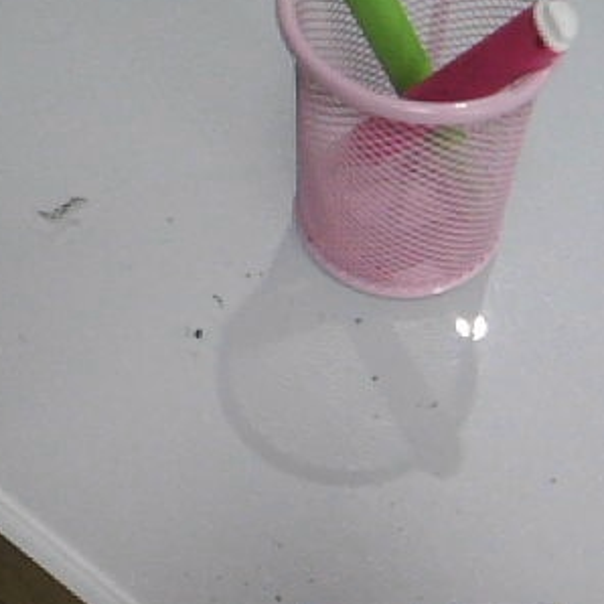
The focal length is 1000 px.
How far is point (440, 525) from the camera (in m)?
0.335
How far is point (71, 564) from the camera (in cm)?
31.7
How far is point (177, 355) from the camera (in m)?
0.354
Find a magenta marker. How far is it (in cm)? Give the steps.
Pixel: (530, 43)
Endpoints: (482, 41), (509, 81)
Apparent size = √((509 - 482)² + (81 - 41)²) = 48 px
Physical size ≈ 1.5 cm
Depth = focal length × physical size / apparent size = 1000 × 1.5 / 48 = 31.2 cm
